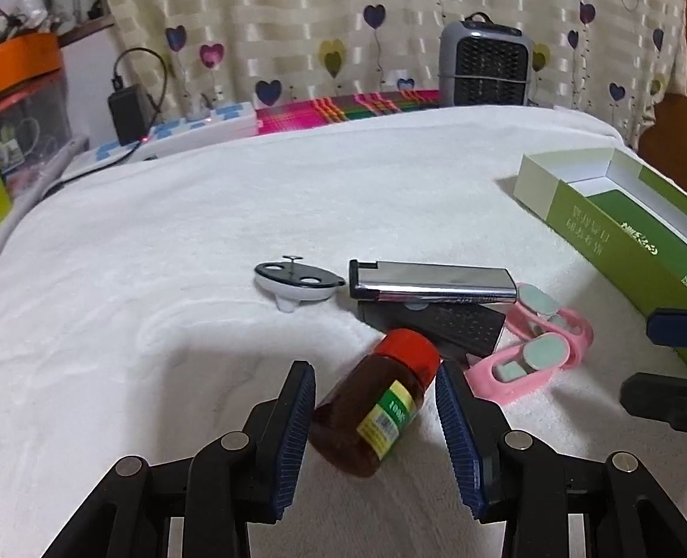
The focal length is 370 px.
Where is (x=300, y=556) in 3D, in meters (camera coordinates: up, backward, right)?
(-0.098, -0.102, -0.018)

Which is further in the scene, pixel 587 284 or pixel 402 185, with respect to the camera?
pixel 402 185

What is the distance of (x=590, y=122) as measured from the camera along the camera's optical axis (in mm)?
375

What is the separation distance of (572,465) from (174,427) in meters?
0.15

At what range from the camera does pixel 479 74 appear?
36.5cm

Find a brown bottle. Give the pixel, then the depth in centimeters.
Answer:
(374, 410), 11.4 centimeters

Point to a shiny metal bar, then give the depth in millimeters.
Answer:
(430, 281), 157 millimeters

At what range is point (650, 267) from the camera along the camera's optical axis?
0.504ft

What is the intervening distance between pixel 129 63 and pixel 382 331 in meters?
0.64

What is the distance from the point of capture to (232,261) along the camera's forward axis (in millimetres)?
214

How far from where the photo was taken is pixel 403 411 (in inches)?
4.69

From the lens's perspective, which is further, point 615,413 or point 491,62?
point 491,62

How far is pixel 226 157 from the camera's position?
0.32 m

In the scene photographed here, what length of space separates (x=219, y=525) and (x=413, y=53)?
0.72 meters

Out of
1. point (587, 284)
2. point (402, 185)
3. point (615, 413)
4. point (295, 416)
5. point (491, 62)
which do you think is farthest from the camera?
point (491, 62)

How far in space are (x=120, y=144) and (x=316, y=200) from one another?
0.29m

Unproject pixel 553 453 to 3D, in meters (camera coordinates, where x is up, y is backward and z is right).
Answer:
(-0.040, -0.066, 0.047)

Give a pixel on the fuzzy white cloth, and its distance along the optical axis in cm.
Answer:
(136, 324), 18.0 cm

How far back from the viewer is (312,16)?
0.51m

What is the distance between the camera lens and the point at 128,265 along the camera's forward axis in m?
0.21
